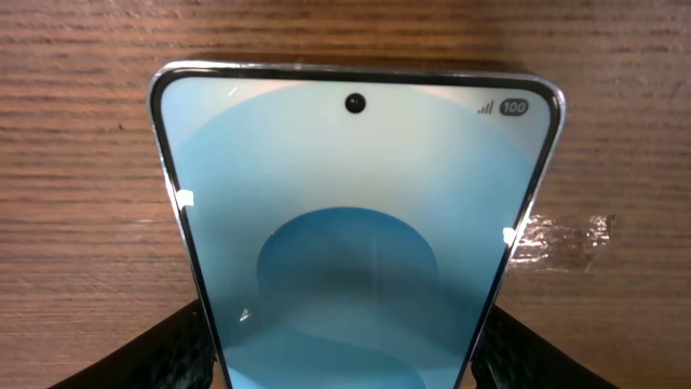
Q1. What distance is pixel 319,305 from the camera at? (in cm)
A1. Approximately 8.3 cm

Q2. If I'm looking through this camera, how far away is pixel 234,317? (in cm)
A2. Approximately 8.4 cm

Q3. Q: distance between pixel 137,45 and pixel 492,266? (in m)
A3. Approximately 0.083 m

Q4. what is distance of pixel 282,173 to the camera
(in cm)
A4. Approximately 6.5 cm

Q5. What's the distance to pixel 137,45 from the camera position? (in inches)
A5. Approximately 2.5 in

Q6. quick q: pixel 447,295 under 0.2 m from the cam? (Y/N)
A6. Y

